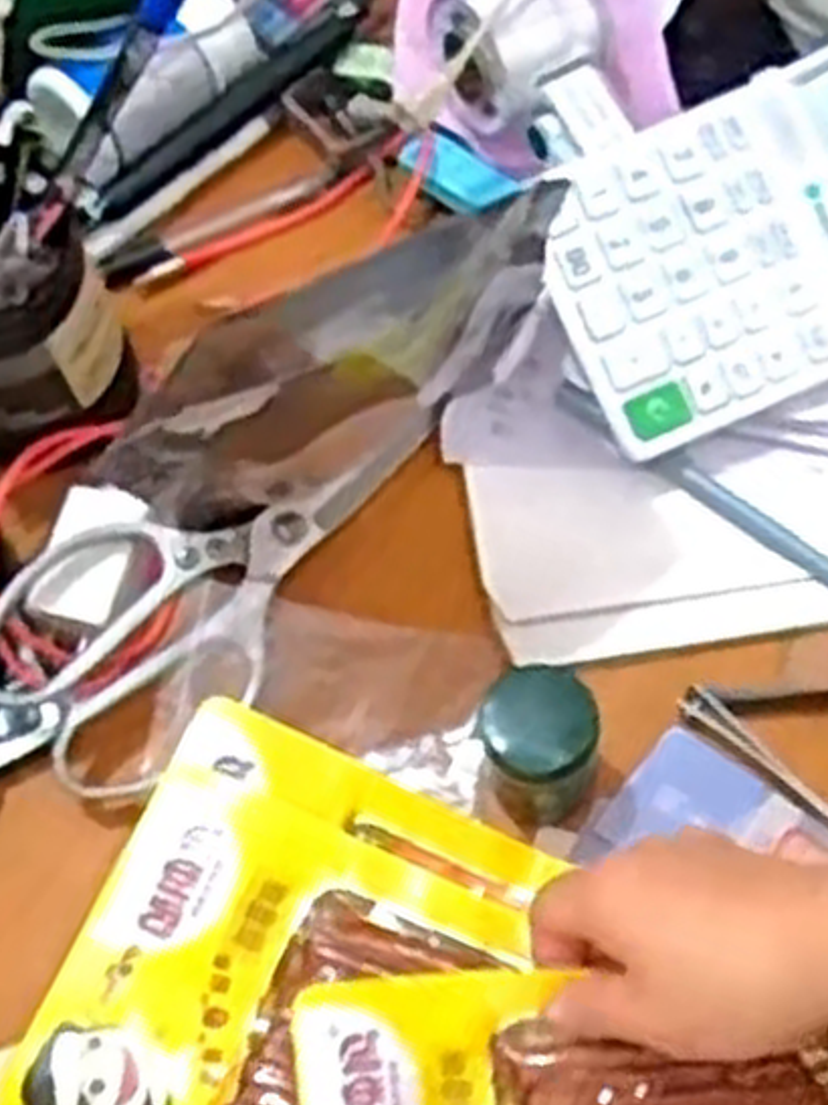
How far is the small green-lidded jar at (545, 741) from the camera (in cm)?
56.5
